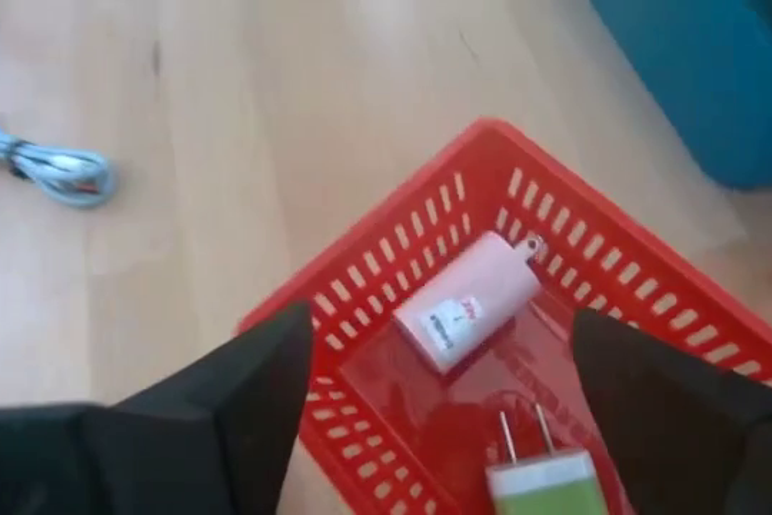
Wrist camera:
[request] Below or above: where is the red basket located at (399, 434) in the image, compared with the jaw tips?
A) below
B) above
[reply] A)
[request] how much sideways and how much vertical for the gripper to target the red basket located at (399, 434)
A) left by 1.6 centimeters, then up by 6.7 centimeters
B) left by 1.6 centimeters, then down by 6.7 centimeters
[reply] B)
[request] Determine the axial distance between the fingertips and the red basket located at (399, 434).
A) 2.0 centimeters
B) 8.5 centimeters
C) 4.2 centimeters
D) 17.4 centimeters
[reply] C)
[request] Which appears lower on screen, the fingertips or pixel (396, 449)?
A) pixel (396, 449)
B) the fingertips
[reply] A)
